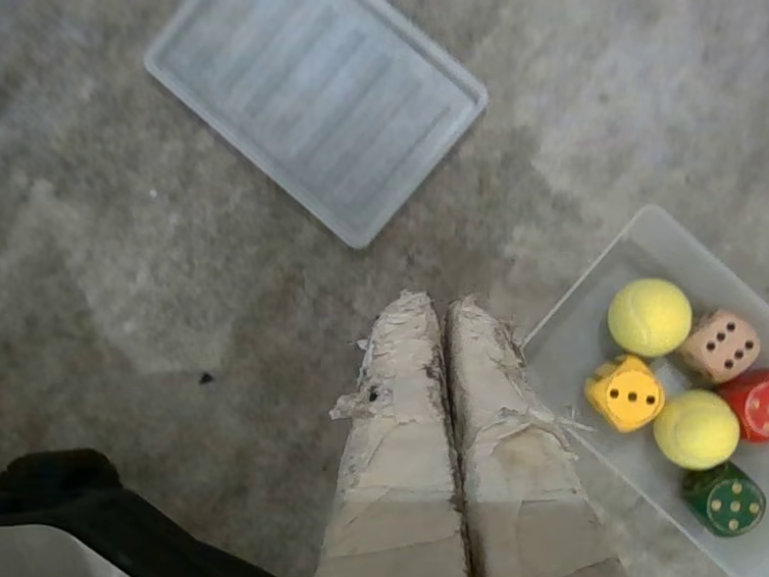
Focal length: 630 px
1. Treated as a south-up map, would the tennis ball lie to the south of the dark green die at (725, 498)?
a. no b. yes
b
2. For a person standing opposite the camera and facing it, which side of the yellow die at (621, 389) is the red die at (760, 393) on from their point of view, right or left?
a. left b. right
a
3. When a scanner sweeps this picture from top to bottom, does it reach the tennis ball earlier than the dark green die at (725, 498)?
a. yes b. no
a
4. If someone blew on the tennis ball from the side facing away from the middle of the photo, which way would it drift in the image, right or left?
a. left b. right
a
